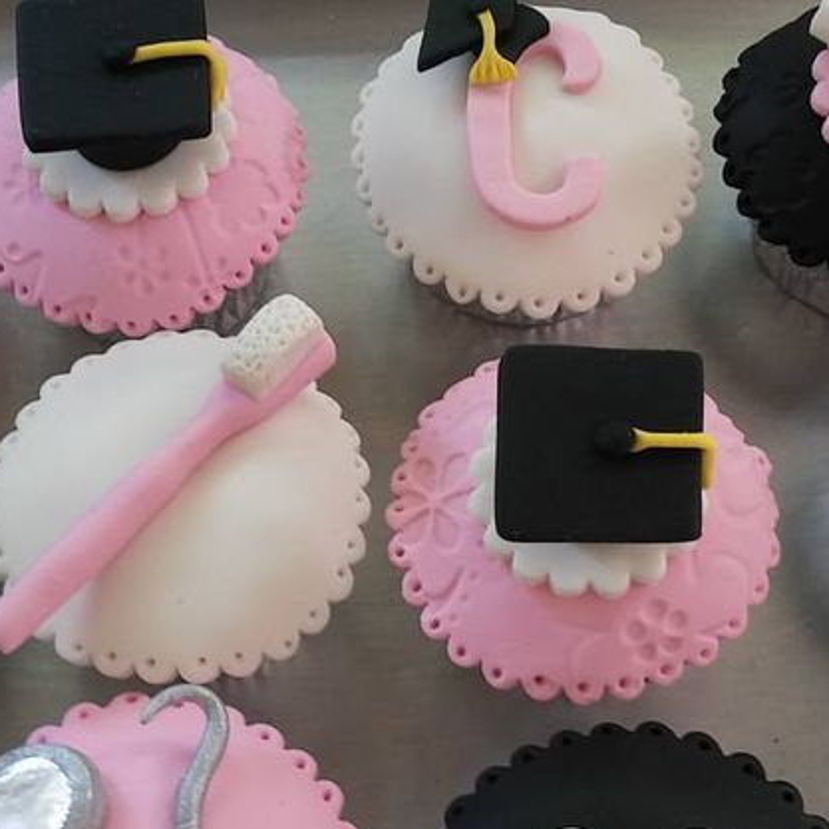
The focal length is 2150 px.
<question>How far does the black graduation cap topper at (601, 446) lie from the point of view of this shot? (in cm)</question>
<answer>Maybe 36.3 cm.</answer>
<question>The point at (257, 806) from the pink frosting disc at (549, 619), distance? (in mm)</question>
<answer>Around 61 mm, point to point.</answer>
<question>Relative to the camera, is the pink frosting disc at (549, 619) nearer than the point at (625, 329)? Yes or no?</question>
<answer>Yes</answer>
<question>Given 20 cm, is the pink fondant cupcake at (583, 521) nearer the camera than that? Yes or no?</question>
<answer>No</answer>
